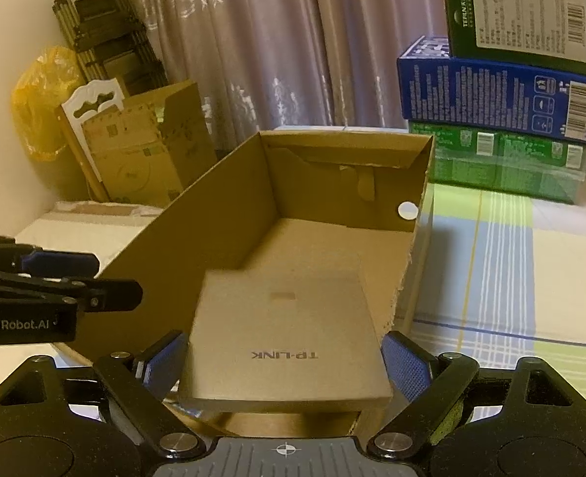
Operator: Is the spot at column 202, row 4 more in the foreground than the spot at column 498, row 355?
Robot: No.
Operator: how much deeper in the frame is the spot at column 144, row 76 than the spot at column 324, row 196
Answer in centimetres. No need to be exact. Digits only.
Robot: 127
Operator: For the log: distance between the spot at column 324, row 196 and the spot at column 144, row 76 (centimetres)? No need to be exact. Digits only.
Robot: 173
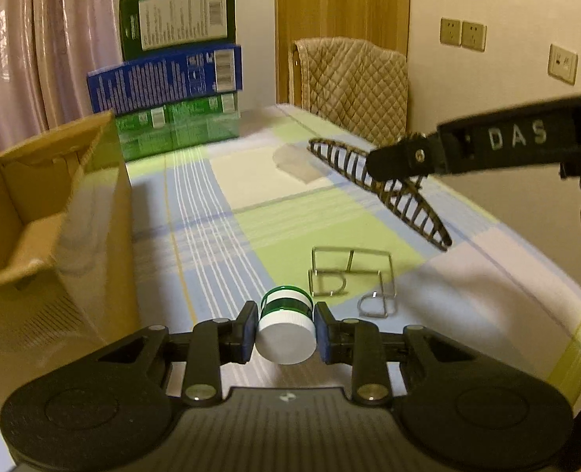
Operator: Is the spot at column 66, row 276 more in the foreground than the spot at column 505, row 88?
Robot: Yes.
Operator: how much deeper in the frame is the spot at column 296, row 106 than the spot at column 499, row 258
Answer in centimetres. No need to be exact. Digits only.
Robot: 47
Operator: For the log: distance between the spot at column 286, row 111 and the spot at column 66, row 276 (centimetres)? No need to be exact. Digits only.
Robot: 70
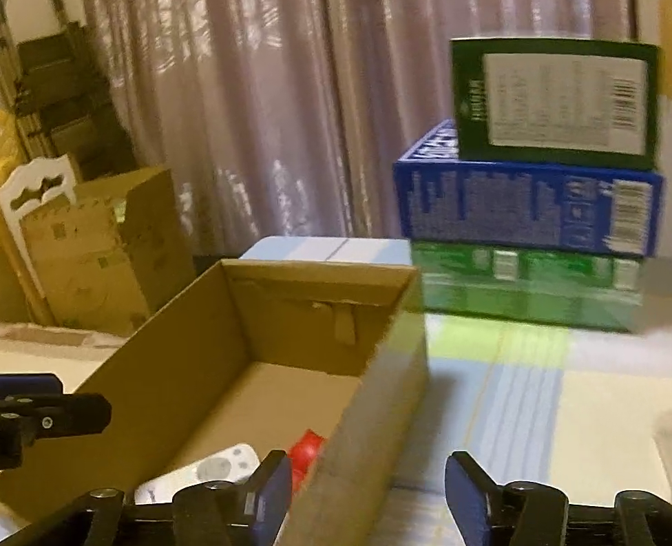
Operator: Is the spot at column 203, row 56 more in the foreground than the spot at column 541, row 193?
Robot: No.
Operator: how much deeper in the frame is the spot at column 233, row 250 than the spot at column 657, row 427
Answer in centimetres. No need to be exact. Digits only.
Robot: 165
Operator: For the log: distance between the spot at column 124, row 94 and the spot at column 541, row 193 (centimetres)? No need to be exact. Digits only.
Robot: 186
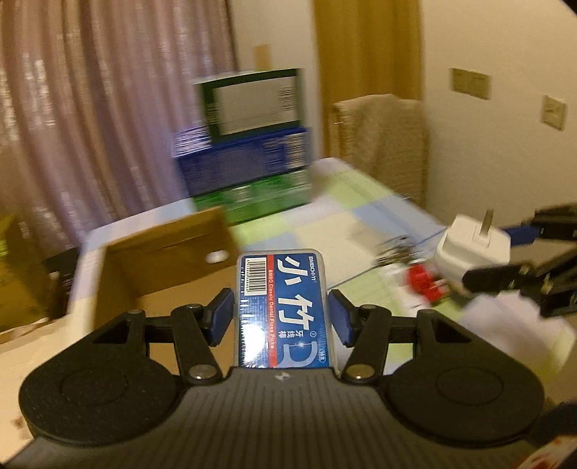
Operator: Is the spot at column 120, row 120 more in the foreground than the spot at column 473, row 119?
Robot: No.
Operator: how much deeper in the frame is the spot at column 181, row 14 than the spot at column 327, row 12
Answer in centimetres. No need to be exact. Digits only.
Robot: 40
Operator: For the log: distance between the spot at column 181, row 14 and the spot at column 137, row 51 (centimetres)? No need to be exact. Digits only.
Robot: 30
